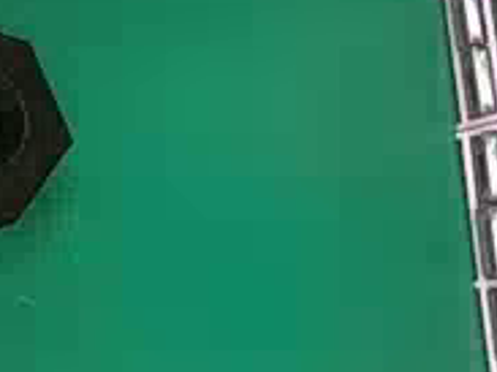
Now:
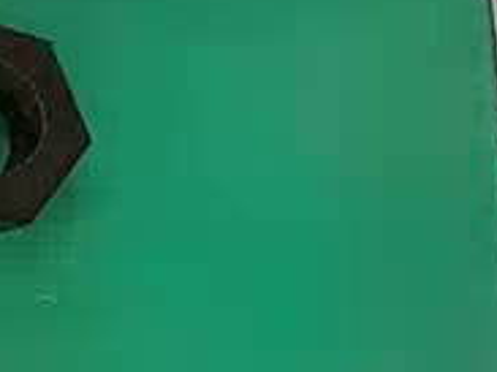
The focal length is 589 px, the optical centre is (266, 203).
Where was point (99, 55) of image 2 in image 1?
[74, 58]
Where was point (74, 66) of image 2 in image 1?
[50, 68]
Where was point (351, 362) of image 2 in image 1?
[324, 357]
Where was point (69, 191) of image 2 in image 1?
[47, 192]
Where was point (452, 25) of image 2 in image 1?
[410, 32]
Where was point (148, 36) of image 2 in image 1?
[121, 39]
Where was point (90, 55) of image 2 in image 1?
[66, 58]
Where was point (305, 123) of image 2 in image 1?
[274, 125]
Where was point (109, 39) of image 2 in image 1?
[84, 42]
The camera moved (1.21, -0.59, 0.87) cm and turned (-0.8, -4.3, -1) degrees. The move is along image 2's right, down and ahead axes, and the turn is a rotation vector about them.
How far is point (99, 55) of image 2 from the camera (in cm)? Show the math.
Match in image 1: (74, 58)
Lens distortion: small
Corrected for the turn = (74, 58) rotated by (0.8, 4.3, 1) degrees = (124, 50)
Shift in x = 124 − 99 = 25 px
Pixels from centre = 124 − 266 = -142 px
Depth = (focal length × move right − pixels from centre × move ahead) ÷ shift = (589 × 1.21 − (-142) × 0.87) ÷ 25 = (712.69 − (-123.54)) ÷ 25 = 836.23 ÷ 25 = 33.4 cm
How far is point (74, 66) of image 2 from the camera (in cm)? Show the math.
Match in image 1: (50, 68)
Lens distortion: small
Corrected for the turn = (50, 68) rotated by (0.8, 4.3, 1) degrees = (101, 59)
Shift in x = 101 − 74 = 27 px
Pixels from centre = 101 − 266 = -165 px
Depth = (focal length × move right − pixels from centre × move ahead) ÷ shift = (589 × 1.21 − (-165) × 0.87) ÷ 27 = (712.69 − (-143.55)) ÷ 27 = 856.24 ÷ 27 = 31.7 cm
